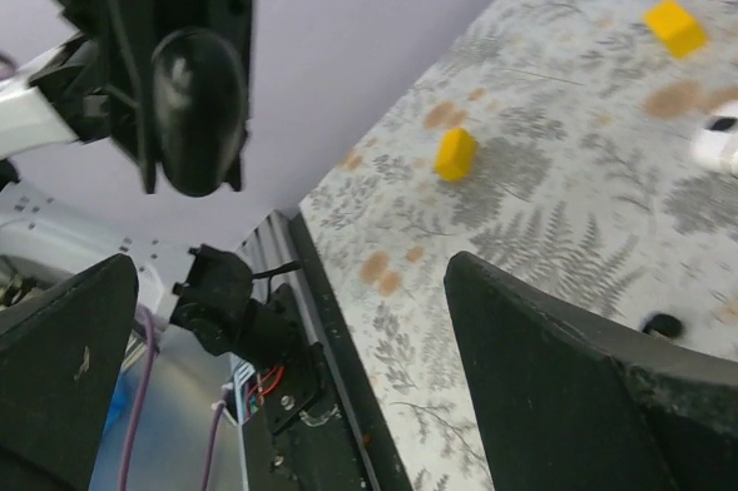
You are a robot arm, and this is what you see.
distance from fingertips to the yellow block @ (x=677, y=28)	44.0 cm
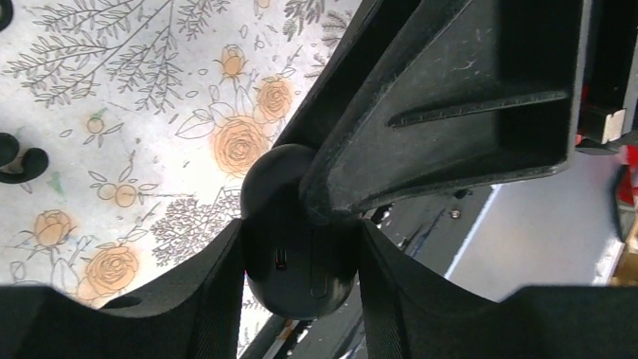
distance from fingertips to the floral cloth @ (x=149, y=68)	14.4 cm
